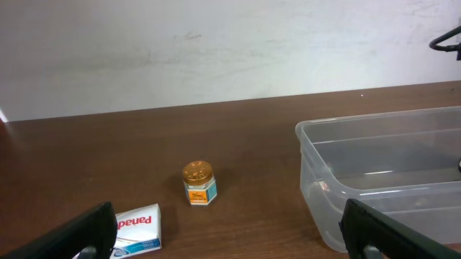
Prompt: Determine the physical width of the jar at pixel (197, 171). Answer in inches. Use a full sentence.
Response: In reality, the jar at pixel (197, 171) is 1.5 in wide.

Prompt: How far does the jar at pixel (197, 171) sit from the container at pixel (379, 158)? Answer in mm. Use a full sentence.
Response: Measured in 3D, the distance from the container at pixel (379, 158) to the jar at pixel (197, 171) is 253 mm.

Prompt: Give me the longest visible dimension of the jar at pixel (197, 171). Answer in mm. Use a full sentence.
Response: The physical length of the jar at pixel (197, 171) comes to roughly 60 mm.

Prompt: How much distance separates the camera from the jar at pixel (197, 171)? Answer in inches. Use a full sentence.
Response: Looking through the camera, the jar at pixel (197, 171) is about 11.8 in away.

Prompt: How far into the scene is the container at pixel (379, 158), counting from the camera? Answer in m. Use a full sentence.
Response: From the lens, the container at pixel (379, 158) is about 0.325 m away.

